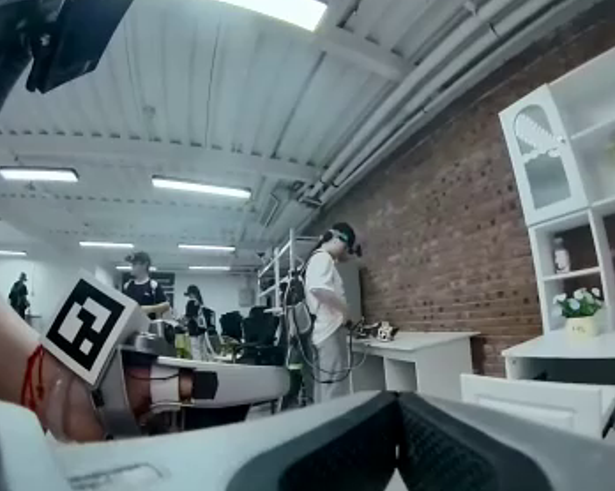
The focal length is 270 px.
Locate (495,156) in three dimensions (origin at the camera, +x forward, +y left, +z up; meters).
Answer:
(1.383, -1.169, 0.609)

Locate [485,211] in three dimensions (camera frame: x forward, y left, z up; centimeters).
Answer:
(145.2, -112.3, 24.0)

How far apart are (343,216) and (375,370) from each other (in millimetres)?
2061

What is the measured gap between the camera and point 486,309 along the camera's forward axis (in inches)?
54.43

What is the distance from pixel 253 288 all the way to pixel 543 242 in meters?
4.863

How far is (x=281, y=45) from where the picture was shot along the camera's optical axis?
1.859 m

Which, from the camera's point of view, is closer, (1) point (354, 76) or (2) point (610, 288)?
(2) point (610, 288)

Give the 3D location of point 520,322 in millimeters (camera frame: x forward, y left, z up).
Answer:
(1148, -1177, -448)

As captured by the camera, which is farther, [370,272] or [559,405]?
[370,272]

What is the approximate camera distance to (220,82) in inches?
87.78

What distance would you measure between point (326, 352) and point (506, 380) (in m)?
1.214

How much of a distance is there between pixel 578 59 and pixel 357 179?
2.502 m

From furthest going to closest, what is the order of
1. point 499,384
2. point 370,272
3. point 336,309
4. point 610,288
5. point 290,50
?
point 370,272
point 290,50
point 336,309
point 610,288
point 499,384

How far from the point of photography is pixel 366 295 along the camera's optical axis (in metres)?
2.791

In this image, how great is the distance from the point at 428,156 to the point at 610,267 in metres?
1.638

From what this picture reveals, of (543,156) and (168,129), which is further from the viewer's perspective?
(168,129)

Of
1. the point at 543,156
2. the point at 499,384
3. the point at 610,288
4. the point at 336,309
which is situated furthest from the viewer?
the point at 336,309

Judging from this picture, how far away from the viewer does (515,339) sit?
3.819ft

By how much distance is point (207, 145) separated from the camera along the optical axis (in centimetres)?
313.7

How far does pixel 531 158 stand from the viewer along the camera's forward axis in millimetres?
896

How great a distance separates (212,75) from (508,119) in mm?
2279

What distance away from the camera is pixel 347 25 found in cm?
166.0

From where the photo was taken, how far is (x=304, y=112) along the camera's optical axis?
2.604m
